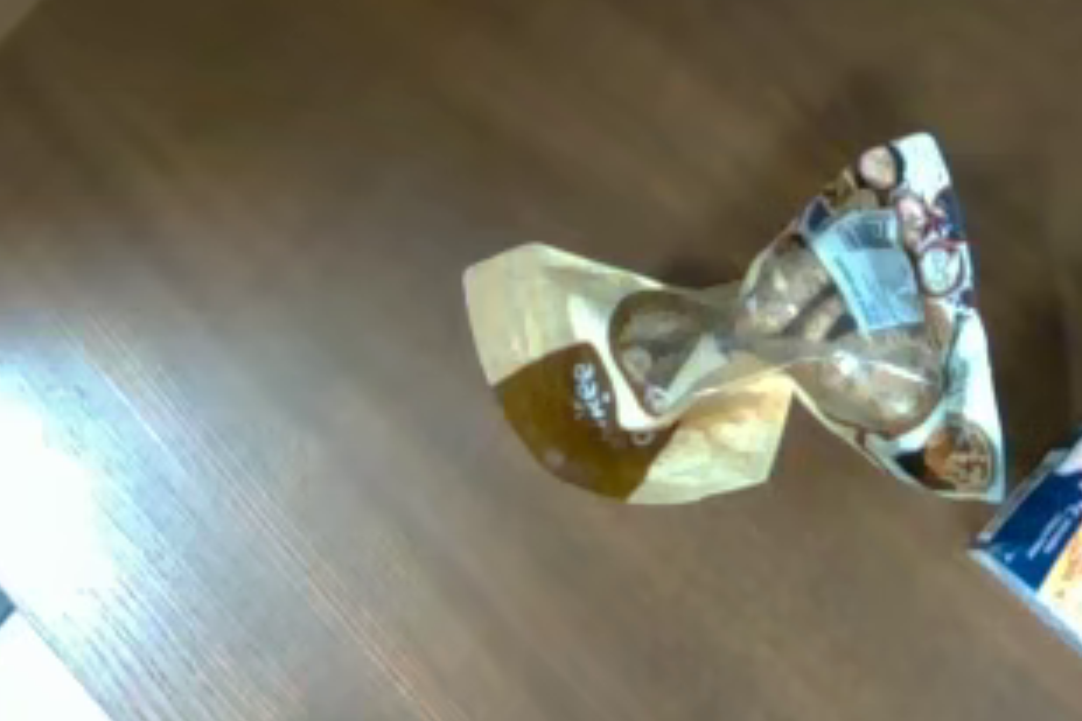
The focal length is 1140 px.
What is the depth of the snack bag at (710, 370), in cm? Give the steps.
Real size ≈ 18.3 cm
Edge pixels: (509, 416), (974, 312)
Apparent size = √((974 - 509)² + (416 - 312)²) = 476 px
Distance from the camera = focal length × real size / apparent size = 1140 × 18.3 / 476 = 43.8 cm
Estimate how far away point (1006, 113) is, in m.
0.49
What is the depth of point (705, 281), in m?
0.50
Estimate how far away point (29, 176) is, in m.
0.55
